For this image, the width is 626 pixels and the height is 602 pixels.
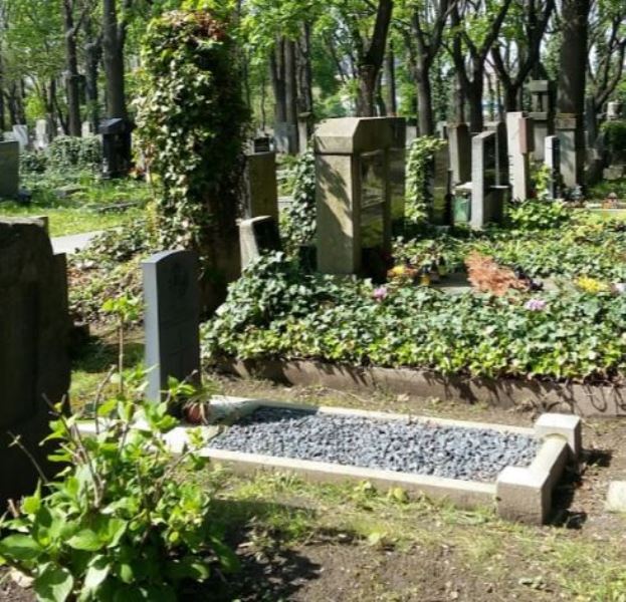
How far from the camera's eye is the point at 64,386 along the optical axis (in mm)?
4523

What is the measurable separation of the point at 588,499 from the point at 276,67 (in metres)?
38.8

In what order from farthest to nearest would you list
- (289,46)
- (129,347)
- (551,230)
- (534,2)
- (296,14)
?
(289,46)
(534,2)
(296,14)
(551,230)
(129,347)

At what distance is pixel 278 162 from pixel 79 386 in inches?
859

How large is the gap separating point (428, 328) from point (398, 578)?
321cm

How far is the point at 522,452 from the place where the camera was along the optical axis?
5.57m

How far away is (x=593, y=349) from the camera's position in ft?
21.5

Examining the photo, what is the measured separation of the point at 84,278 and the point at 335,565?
7.43 m

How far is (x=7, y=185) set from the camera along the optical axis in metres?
20.1

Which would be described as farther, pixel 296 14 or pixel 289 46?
pixel 289 46

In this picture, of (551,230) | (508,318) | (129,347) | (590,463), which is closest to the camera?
(590,463)

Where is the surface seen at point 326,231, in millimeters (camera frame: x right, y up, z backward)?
(128, 686, -9672)

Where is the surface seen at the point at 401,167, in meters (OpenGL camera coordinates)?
(1.18, 1.79, -13.16)

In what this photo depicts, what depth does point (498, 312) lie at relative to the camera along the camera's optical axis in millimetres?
7227

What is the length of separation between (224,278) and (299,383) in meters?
2.02

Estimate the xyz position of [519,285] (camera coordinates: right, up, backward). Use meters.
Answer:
(1.92, 0.14, -9.16)

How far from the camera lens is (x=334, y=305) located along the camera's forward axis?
311 inches

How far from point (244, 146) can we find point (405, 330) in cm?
282

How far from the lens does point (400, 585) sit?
4023 mm

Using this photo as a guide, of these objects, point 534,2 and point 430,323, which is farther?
point 534,2

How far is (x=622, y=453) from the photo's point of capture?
586 cm

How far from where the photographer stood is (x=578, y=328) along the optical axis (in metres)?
6.74
